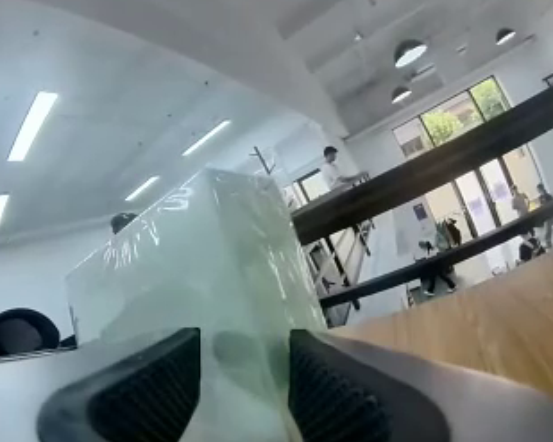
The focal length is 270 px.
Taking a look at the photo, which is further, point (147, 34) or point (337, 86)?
point (337, 86)

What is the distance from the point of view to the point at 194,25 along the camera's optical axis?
1.26 m

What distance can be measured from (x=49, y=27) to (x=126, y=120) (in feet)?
7.89

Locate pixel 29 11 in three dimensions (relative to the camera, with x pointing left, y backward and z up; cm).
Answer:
(227.6, -147.1, 194.2)

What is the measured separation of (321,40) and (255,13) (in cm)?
168.4

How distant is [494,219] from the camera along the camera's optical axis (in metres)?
6.59

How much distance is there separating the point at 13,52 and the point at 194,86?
2921 mm

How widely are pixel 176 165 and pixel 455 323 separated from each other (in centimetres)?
671.1

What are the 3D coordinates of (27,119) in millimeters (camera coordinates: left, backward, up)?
(2304, -1800, 921)

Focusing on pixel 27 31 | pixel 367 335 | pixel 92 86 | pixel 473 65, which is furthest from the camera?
pixel 473 65

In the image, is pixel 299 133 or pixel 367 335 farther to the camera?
pixel 299 133

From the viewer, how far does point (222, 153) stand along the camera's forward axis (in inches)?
245.73

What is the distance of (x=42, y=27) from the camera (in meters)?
1.72

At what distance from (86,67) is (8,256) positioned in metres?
4.37

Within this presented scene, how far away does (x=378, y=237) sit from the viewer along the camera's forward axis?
3875 mm

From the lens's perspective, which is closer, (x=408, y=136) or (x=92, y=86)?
(x=92, y=86)

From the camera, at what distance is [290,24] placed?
3.73m

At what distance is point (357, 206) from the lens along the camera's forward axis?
0.64 m

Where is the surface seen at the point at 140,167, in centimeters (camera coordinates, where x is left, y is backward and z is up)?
(337.8, -612.2, 131.4)

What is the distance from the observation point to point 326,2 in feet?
11.48

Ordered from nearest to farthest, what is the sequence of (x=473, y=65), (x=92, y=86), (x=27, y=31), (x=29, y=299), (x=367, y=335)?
(x=367, y=335) → (x=27, y=31) → (x=92, y=86) → (x=29, y=299) → (x=473, y=65)

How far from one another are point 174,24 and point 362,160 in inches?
275.69

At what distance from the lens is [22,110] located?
2.49 meters
